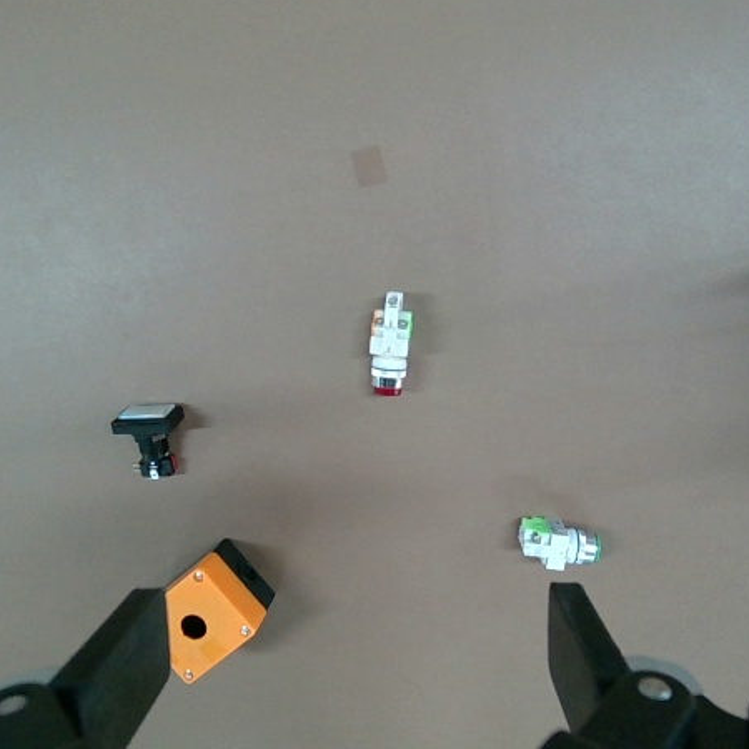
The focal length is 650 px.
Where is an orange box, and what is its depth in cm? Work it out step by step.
Location: (215, 611)
Opposite edges: (179, 578), (237, 648)
Span in the image = √((237 - 179)² + (648 - 578)²) = 91 px
Physical span ≈ 7.3 cm
Distance from the camera = focal length × physical span / span in the image = 650 × 7.3 / 91 = 52.1 cm
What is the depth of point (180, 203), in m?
0.534
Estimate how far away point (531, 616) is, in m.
0.562
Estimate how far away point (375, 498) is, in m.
0.557
